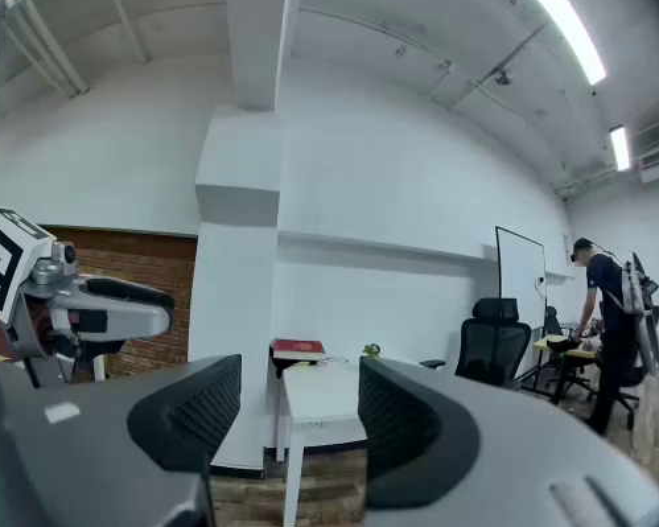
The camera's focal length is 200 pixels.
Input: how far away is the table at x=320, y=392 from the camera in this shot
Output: ~71.9 centimetres
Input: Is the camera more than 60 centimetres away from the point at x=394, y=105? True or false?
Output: True
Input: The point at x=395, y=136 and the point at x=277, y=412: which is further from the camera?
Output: The point at x=395, y=136
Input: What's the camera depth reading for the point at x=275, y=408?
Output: ~103.1 centimetres
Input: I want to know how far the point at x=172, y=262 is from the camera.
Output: ~98.8 centimetres
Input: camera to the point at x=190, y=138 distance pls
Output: ~98.1 centimetres
